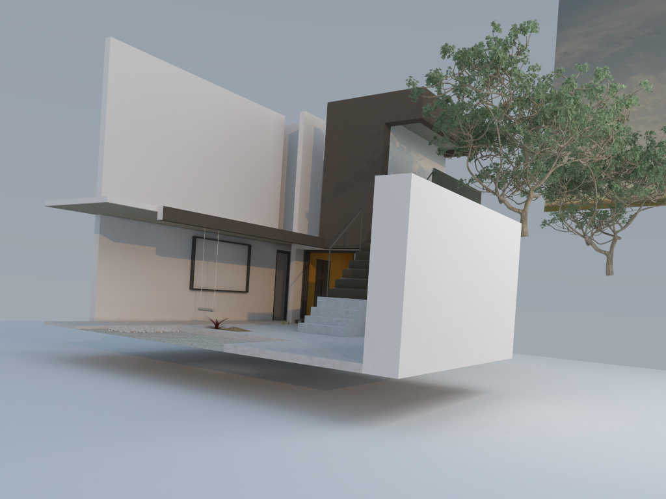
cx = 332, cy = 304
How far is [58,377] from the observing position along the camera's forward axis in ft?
29.3

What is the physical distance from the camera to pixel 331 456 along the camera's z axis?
5.54 m

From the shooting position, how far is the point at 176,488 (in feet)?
14.4

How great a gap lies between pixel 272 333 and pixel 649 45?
19278 mm

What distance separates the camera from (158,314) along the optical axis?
13071 millimetres

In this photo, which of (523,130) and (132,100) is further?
(132,100)

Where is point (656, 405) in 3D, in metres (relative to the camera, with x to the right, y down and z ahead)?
(5.56, 1.75, 9.86)

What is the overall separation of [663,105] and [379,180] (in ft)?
61.7

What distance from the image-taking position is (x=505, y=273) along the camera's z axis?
31.0 feet

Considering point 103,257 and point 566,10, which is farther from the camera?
point 566,10

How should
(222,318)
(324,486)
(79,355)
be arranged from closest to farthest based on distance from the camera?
1. (324,486)
2. (79,355)
3. (222,318)

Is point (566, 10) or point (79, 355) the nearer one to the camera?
point (79, 355)

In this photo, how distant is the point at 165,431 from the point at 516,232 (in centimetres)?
665

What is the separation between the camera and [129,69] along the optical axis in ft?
39.6

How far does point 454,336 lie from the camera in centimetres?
787

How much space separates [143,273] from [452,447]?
8.78m

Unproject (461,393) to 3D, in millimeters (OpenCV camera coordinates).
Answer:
(2204, 1540, 9851)

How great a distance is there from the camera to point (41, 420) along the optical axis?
6191 millimetres

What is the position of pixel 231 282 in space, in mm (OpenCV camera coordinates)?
(-2625, -539, 14902)

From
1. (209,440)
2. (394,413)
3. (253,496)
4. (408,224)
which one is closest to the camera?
(253,496)

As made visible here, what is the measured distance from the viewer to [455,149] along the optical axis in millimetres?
12585

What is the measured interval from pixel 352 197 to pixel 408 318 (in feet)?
26.8

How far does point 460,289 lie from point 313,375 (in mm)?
3898
